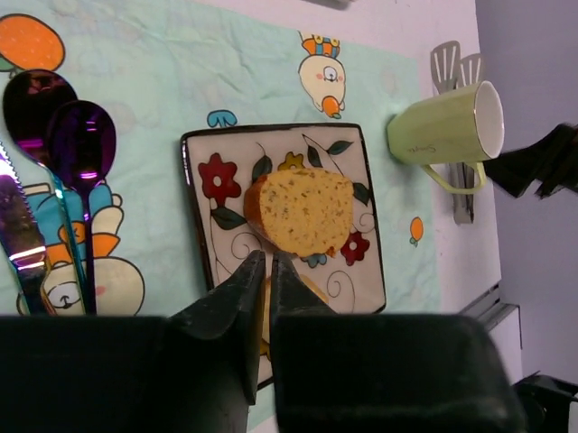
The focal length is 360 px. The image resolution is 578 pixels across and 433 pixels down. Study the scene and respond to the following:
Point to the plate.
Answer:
(203, 149)

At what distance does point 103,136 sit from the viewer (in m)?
0.212

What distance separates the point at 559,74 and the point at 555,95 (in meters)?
0.034

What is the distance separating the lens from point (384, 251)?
435mm

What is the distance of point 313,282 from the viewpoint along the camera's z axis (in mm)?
343

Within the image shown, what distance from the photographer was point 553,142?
0.413m

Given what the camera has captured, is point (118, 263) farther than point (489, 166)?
No

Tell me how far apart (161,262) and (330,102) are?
0.790 feet

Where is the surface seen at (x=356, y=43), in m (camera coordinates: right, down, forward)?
(0.085, -0.203, 0.406)

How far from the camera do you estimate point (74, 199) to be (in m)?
0.221

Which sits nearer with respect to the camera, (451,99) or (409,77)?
(451,99)

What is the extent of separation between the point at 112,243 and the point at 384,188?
0.317 meters

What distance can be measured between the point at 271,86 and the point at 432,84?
1.034 ft

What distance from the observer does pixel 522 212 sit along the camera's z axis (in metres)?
0.682

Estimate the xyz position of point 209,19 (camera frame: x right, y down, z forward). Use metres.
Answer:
(-0.059, -0.162, 0.284)

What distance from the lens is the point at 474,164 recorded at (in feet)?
1.288

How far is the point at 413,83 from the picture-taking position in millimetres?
486

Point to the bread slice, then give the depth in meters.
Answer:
(302, 210), 0.304 meters

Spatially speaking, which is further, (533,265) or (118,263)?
(533,265)
